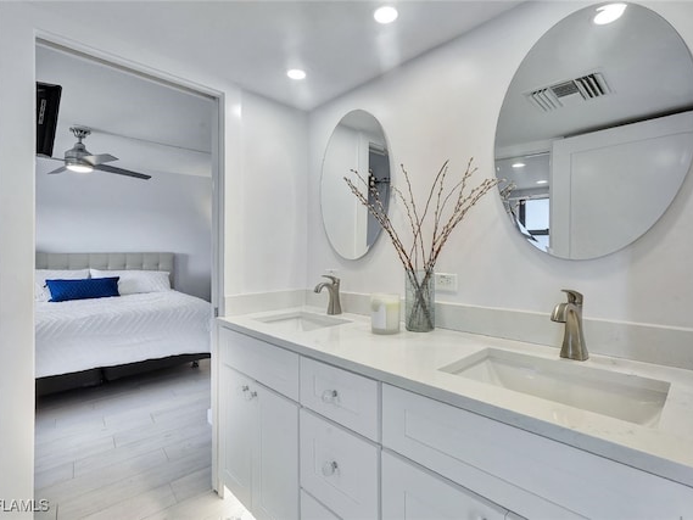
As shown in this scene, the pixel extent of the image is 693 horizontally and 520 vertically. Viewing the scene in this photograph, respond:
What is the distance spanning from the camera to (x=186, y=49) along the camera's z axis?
1.65 metres

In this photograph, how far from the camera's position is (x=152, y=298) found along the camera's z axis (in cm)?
404

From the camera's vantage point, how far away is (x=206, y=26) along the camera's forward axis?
1.49 meters

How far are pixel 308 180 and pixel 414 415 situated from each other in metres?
1.71

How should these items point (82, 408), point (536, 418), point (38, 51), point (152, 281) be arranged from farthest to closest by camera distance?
point (152, 281) → point (82, 408) → point (38, 51) → point (536, 418)

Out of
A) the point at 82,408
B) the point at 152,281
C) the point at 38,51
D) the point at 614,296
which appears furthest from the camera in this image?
the point at 152,281

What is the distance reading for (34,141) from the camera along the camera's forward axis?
1387mm

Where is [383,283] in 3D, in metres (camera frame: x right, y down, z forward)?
(0.19, 0.12, 1.85)

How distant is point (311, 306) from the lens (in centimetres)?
223

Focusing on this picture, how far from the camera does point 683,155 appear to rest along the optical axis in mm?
1016

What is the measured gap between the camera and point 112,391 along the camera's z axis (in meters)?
3.25

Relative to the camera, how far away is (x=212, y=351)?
1948 mm

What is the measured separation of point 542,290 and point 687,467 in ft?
2.57

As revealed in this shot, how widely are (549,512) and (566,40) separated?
1.43m

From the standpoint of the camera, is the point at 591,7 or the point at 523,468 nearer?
the point at 523,468

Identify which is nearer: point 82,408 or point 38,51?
point 38,51

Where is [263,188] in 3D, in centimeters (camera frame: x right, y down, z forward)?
(-49, -43, 210)

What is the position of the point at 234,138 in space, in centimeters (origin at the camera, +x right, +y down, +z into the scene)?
(-61, -67, 195)

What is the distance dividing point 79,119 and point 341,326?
2964 mm

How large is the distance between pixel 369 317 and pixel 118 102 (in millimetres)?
2447

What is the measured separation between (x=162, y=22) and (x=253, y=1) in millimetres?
430

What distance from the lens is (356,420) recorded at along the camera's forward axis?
3.66ft
